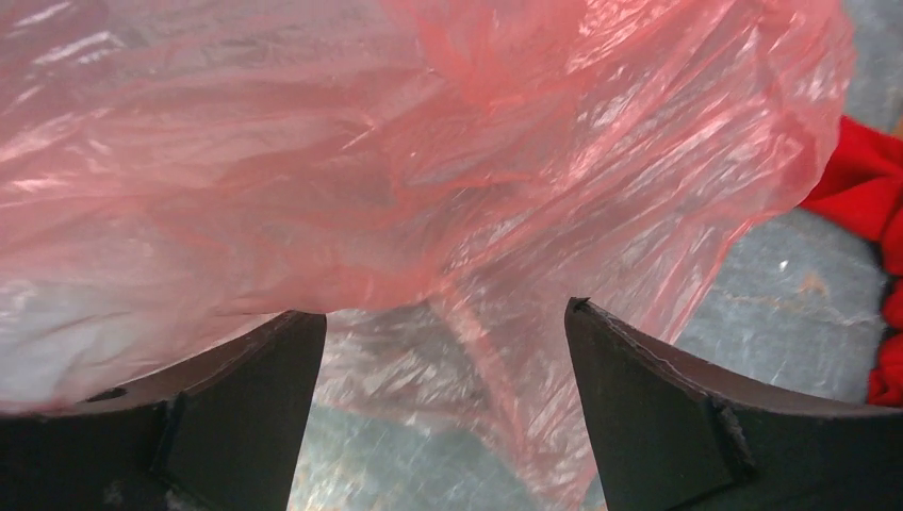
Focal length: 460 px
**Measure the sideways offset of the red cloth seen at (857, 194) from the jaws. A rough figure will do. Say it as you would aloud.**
Right: two hundred five millimetres.

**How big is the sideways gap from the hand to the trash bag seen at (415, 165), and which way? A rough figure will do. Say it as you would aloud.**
Left: fourteen millimetres.

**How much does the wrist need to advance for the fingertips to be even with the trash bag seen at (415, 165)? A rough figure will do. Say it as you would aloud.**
Eighty-four millimetres.

